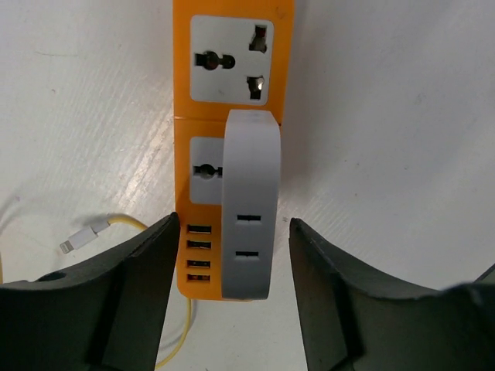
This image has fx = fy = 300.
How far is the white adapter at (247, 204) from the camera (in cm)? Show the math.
True size ≈ 1.6 cm
Opposite edges: (221, 204), (276, 205)
Apparent size = sqrt((276 - 221)^2 + (205 - 204)^2) = 55 px
Depth = focal length * true size / apparent size = 300 * 1.6 / 55 = 8.7 cm
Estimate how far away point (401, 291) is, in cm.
6.4
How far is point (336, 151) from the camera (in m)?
0.170
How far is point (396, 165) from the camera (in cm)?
17.3
